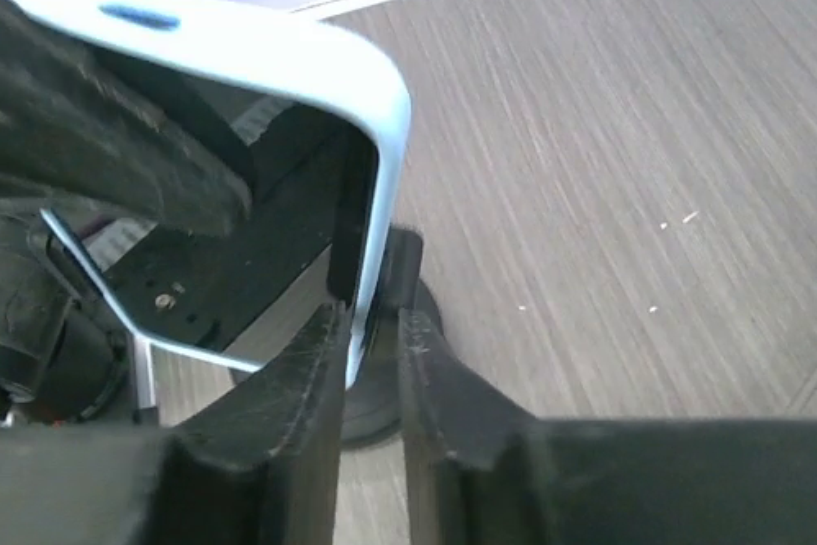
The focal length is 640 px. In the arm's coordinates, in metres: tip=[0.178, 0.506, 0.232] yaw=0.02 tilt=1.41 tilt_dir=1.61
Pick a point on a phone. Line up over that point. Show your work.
Phone: at (259, 53)
Going straight down, the gripper lands at: (368, 326)
Gap right in the picture: about -0.005 m
Gap up in the picture: about 0.001 m
Picture right, in the arm's axes = (cos(yaw), sin(yaw)) = (cos(0.02), sin(0.02)) = (1.000, 0.020)
Picture up, in the arm's axes = (-sin(yaw), cos(yaw)) = (-0.020, 1.000)
Move = gap right * picture right + gap up * picture up = -0.005 * (1.000, 0.020) + 0.001 * (-0.020, 1.000) = (-0.005, 0.001) m
New position = tip + move = (0.178, 0.506) + (-0.005, 0.001) = (0.173, 0.507) m
Distance to move = sqrt((-0.005)^2 + 0.001^2) = 0.005 m
Lined up to begin with (within 0.02 m)? 0.005 < 0.02, so yes
